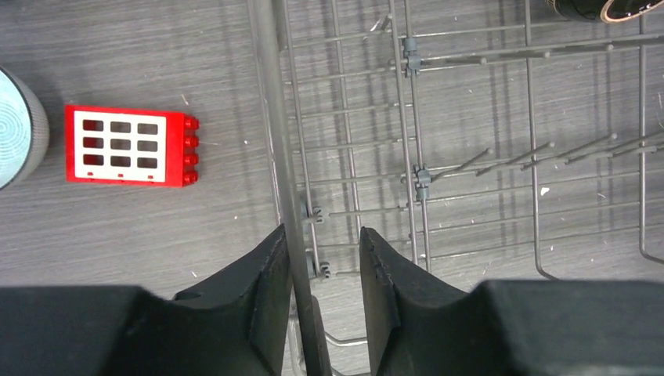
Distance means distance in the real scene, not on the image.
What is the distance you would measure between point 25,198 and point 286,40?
28.1cm

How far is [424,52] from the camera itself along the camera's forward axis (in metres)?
0.324

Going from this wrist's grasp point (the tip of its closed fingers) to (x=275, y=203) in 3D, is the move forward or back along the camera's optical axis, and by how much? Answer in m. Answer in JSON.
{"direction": "forward", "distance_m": 0.178}

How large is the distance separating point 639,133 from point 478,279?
227 millimetres

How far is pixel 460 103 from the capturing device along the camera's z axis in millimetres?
332

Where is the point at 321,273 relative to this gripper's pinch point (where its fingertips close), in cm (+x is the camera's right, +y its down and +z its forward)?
(-0.8, 6.6, 18.9)

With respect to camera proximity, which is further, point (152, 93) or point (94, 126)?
point (152, 93)

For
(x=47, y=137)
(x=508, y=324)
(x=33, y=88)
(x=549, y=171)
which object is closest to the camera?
(x=508, y=324)

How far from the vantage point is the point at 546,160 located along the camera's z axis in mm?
345

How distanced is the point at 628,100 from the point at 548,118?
0.089m

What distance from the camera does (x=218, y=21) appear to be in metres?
0.306

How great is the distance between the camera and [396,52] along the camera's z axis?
30.1 centimetres

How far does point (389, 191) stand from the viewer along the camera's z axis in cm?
33.6

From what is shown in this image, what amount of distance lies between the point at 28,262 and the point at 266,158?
244 millimetres

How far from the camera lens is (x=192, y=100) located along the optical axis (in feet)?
1.022

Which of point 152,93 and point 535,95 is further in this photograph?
point 535,95

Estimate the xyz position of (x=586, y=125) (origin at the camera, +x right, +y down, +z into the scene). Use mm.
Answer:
(263, -67, 345)

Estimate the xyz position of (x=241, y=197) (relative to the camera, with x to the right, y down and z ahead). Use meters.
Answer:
(-0.086, 0.007, 0.325)

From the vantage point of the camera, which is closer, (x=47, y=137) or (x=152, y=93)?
(x=47, y=137)

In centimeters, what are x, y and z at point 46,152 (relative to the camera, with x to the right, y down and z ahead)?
(-26.0, -3.5, 30.5)

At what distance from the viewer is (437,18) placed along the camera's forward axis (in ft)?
1.053

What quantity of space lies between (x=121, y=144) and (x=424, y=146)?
272 millimetres

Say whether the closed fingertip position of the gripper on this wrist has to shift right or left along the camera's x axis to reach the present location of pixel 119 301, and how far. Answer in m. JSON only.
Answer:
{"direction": "left", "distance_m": 0.019}

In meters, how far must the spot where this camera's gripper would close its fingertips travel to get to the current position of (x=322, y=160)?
0.184

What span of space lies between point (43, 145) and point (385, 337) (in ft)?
1.036

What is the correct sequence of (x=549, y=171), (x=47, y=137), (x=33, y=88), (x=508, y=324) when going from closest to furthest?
1. (x=508, y=324)
2. (x=47, y=137)
3. (x=33, y=88)
4. (x=549, y=171)

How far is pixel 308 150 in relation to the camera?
0.325 m
